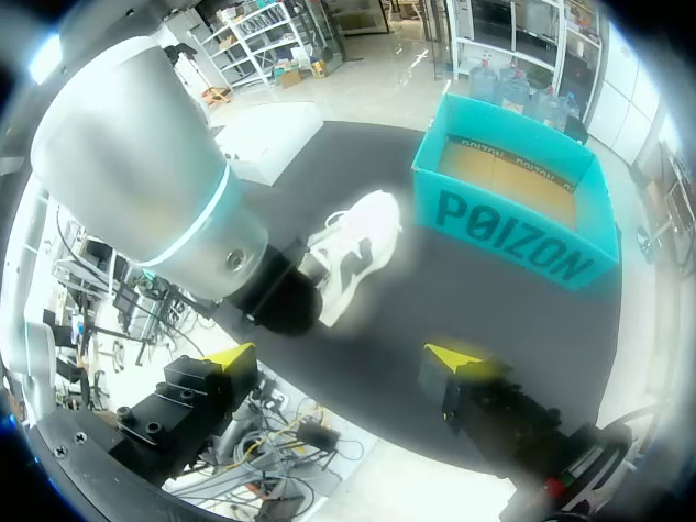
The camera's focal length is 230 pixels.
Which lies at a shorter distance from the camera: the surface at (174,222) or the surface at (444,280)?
the surface at (174,222)
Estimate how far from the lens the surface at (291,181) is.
59.9 cm
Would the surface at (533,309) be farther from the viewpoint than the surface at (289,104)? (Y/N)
N
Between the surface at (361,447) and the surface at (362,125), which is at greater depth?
the surface at (361,447)
